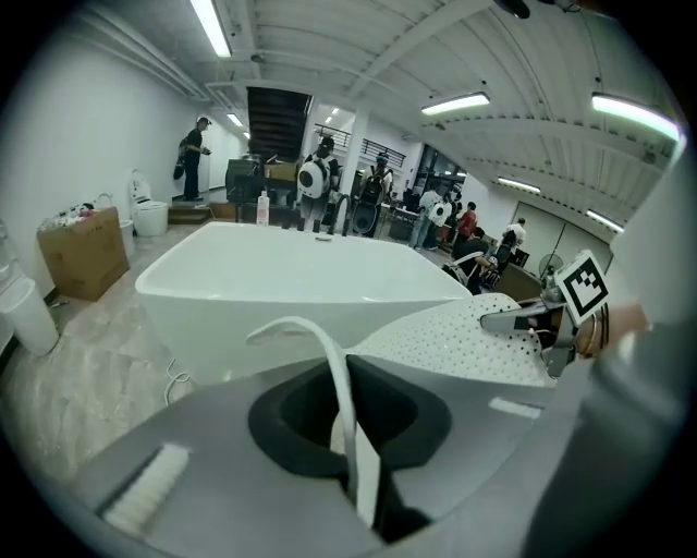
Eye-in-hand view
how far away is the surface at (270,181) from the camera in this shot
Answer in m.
It's roughly 2.48 meters from the lens.
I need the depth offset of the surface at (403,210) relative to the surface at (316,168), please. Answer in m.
Around 2.59 meters deeper.
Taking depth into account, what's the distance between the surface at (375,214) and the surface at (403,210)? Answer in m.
I'd say 2.02 meters.
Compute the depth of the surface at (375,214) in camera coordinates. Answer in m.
It's roughly 2.45 meters from the lens.
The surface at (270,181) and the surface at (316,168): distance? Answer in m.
The distance is about 1.58 meters.
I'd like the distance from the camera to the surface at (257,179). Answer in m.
About 2.39 meters from the camera.
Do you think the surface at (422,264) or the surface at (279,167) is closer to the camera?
The surface at (422,264) is closer to the camera.
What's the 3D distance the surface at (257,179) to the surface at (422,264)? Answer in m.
Roughly 2.90 meters.
